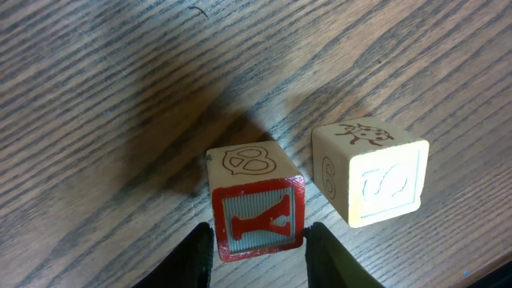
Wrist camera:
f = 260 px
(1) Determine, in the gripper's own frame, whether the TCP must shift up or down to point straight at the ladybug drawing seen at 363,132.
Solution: Up
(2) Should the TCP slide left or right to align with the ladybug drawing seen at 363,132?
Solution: Right
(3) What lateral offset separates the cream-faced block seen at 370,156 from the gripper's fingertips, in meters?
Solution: Right: 0.038m
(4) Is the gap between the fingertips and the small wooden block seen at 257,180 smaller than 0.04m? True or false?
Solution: True
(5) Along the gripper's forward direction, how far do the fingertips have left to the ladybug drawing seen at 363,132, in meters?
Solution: Approximately 0.019m
